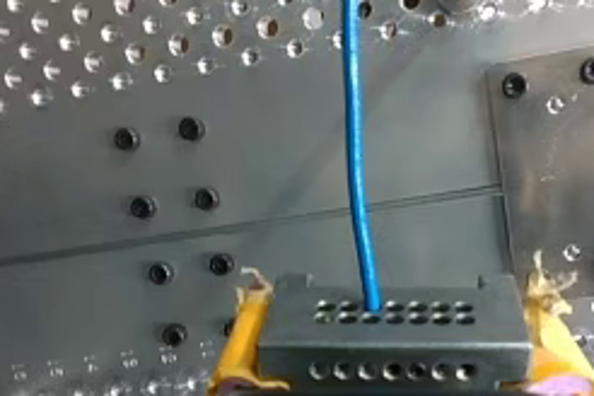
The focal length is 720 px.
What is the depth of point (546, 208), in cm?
30.0
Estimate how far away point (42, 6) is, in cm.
31.6
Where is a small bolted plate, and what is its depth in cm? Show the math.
Pixel: (558, 124)
Opposite edges: (551, 53), (574, 296)
Size in the image = sqrt((574 - 551)^2 + (296 - 53)^2) = 244 px
Actual size ≈ 9.9 cm
Depth = focal length * actual size / size in the image = 720 * 9.9 / 244 = 29.2 cm
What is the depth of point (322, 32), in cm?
30.1
